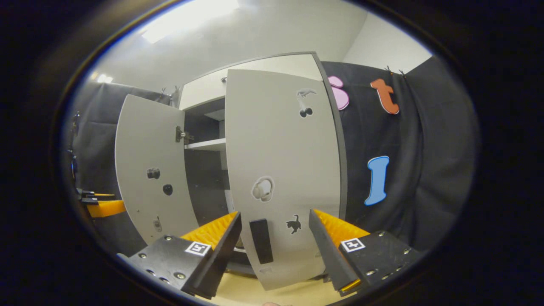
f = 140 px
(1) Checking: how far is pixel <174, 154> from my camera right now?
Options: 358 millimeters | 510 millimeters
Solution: 358 millimeters
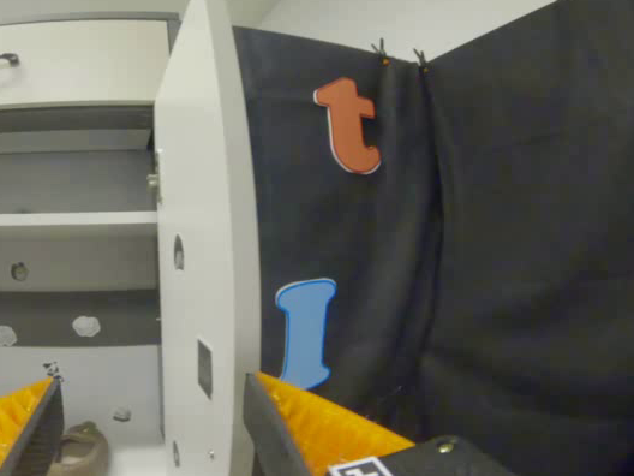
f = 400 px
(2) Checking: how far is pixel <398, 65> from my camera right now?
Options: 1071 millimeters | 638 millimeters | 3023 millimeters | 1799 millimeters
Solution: 1071 millimeters
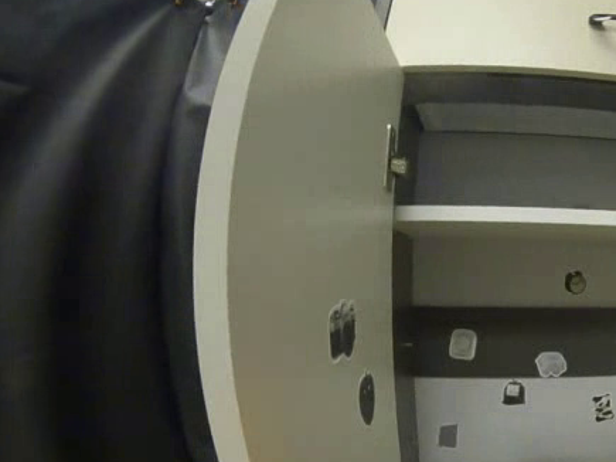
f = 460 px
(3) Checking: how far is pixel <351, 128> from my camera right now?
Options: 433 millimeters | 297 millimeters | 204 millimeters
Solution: 297 millimeters
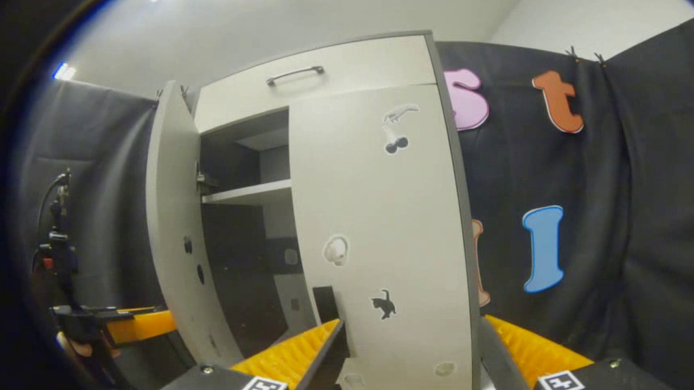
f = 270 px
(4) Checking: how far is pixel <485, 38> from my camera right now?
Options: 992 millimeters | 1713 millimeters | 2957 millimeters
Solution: 1713 millimeters
